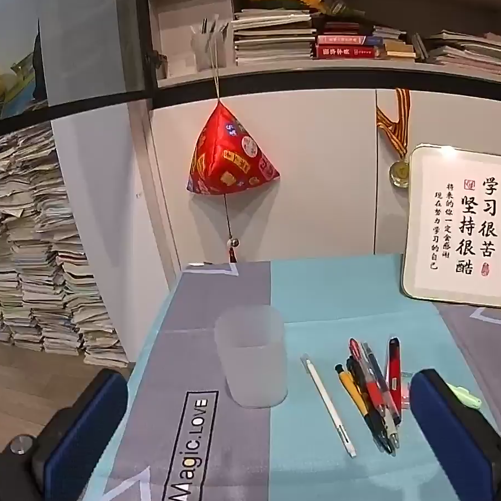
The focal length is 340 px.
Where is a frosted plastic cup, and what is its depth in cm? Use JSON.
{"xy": [248, 379], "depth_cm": 33.2}
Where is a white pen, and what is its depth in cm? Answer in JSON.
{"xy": [312, 372], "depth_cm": 39.4}
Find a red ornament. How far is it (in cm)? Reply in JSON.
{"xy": [229, 163], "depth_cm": 62.0}
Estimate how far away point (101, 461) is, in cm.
29.3
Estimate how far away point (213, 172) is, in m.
0.605
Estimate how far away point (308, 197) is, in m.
0.788
